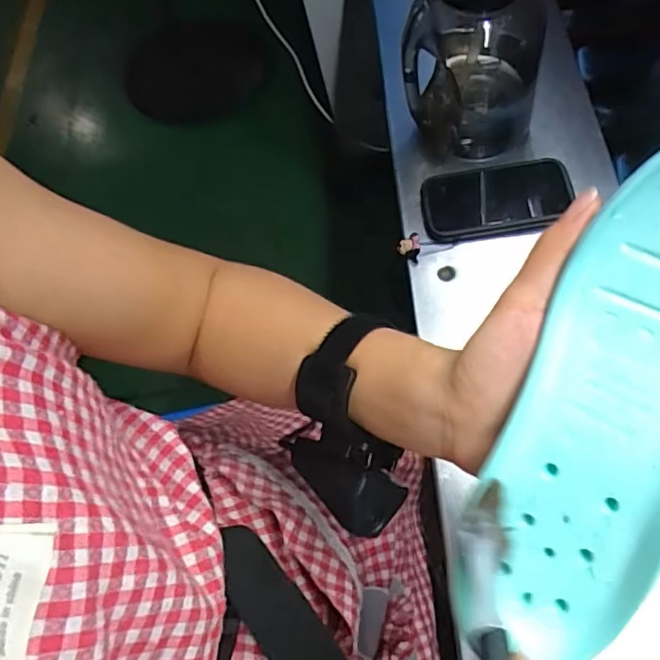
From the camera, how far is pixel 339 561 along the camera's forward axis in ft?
1.194

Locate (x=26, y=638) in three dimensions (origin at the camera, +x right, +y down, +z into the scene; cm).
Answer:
(-8.7, 9.2, 19.8)

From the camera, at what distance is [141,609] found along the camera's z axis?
0.238m

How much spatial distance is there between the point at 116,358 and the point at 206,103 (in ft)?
5.587

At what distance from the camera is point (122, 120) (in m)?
1.962

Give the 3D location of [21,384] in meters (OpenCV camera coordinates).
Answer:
(-0.102, 0.018, 0.225)

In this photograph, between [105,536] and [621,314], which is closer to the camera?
[621,314]

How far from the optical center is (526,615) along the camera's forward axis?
0.230 meters

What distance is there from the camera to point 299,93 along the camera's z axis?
1.541 meters

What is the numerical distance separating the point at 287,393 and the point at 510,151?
17.05 inches

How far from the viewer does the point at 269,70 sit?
157.7cm

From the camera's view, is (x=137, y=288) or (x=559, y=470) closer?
(x=559, y=470)

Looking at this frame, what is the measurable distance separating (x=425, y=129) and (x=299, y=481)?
41.0cm

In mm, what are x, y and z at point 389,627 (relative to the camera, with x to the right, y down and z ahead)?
(44, 197, 393)

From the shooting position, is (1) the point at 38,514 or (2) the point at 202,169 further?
(2) the point at 202,169

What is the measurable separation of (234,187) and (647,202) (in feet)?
6.128

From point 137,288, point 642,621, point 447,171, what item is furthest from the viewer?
point 447,171

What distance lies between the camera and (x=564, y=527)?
8.63 inches

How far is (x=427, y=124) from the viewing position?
24.33 inches

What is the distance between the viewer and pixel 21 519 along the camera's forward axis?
0.657 feet

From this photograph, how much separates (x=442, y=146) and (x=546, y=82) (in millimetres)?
139

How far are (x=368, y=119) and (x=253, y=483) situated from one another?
1.180 m

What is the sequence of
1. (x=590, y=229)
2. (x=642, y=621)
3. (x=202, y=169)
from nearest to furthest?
(x=590, y=229) → (x=642, y=621) → (x=202, y=169)
